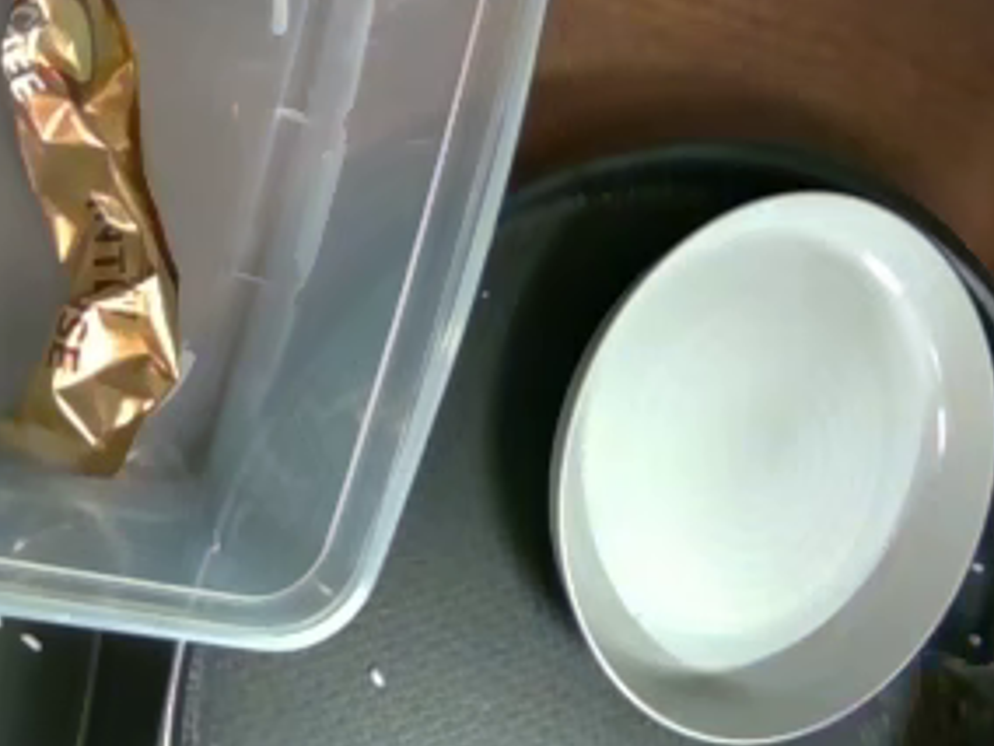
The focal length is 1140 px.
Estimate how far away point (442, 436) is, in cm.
34.9
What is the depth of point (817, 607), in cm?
41.4
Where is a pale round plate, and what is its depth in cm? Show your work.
Location: (775, 460)
Edge pixels: (775, 197), (775, 740)
Size in the image = 740 - 197 = 543 px
Physical size ≈ 18.8 cm
Depth = focal length · physical size / size in the image = 1140 · 18.8 / 543 = 39.5 cm
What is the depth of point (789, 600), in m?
0.409
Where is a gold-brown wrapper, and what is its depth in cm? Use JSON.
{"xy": [106, 376], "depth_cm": 27.8}
